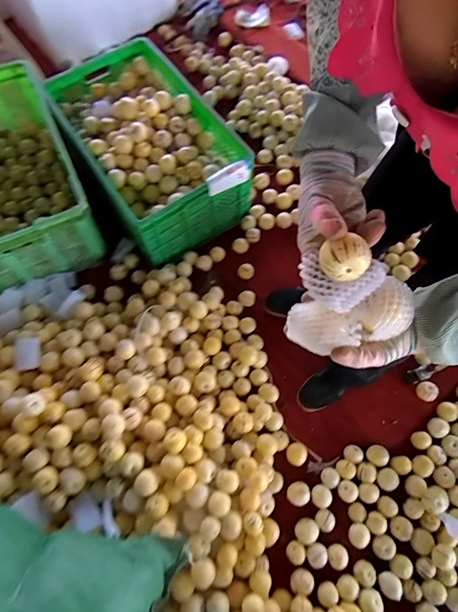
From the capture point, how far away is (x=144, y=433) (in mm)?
945

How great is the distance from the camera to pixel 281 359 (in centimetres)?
112.1

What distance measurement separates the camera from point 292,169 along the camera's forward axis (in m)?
1.382

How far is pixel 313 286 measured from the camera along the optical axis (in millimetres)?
393

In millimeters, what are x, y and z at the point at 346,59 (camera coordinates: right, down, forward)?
(86, -181, 282)

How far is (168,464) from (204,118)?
101.8 cm

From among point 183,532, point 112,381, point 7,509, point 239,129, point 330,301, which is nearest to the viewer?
point 330,301

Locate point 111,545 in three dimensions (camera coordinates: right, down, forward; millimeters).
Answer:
(-222, 451, 726)

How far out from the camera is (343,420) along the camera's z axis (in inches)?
42.52

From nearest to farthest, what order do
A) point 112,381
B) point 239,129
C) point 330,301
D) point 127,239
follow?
1. point 330,301
2. point 112,381
3. point 127,239
4. point 239,129

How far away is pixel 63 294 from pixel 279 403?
0.733m

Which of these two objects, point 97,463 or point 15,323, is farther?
point 15,323

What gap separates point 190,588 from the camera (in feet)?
2.754

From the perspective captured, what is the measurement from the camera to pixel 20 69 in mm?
1284

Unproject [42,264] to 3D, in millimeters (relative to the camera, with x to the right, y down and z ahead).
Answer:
(-576, -127, 1190)

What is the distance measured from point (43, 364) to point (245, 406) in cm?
54.8

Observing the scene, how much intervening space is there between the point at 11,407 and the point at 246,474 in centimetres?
58.9

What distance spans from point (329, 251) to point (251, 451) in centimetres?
74.6

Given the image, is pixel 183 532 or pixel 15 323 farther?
pixel 15 323

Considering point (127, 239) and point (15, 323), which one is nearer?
point (15, 323)

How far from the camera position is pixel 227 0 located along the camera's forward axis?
1.795m

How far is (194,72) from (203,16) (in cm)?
31.4

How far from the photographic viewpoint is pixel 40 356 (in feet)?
3.397
